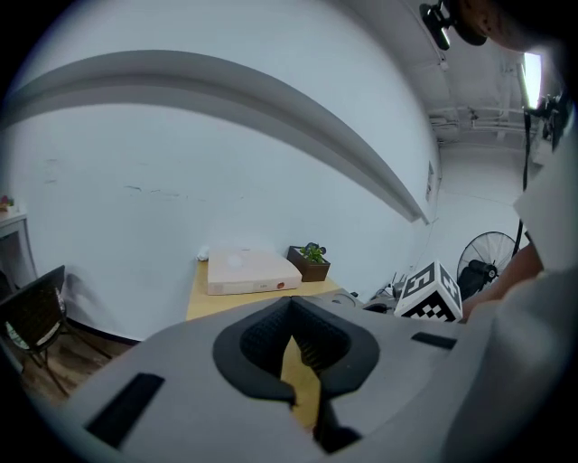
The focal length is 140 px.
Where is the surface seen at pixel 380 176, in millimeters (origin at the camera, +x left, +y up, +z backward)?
(-681, 416, -879)

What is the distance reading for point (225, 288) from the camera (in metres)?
0.361

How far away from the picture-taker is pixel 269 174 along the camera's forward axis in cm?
57.3

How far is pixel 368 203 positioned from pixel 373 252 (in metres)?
0.515

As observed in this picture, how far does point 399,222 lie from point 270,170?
1.536 metres

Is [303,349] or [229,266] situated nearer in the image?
[303,349]

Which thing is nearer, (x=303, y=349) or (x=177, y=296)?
(x=303, y=349)

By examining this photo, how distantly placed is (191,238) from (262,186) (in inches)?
14.76

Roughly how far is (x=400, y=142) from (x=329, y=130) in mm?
638

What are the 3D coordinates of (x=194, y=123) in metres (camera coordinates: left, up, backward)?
(0.365, 0.415, -0.375)

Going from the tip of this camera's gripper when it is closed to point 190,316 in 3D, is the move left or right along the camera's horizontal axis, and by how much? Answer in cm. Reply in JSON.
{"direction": "left", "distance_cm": 25.4}

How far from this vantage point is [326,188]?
0.731 meters

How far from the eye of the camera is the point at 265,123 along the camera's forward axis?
19.33 inches

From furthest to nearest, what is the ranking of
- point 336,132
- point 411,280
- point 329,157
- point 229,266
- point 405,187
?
1. point 405,187
2. point 329,157
3. point 336,132
4. point 229,266
5. point 411,280

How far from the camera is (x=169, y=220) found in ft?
1.428

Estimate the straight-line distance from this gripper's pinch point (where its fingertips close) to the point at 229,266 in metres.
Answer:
0.390

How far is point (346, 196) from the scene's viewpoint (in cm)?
81.6

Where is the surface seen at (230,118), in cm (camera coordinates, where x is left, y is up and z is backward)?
(23.7, 45.2, -42.8)

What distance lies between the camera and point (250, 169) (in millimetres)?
532

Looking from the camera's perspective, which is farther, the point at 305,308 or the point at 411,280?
the point at 411,280

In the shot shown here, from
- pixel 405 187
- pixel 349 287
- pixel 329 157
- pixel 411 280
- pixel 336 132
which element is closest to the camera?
pixel 411 280

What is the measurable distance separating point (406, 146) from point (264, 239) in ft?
4.148

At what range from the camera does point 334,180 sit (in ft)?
2.428

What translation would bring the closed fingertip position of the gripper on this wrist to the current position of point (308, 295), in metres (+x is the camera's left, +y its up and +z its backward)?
(-0.062, -0.191, -0.386)

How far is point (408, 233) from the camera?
1.565m

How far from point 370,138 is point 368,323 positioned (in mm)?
823

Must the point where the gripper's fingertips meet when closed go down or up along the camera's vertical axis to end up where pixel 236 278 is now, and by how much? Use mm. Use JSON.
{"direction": "down", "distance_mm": 85}
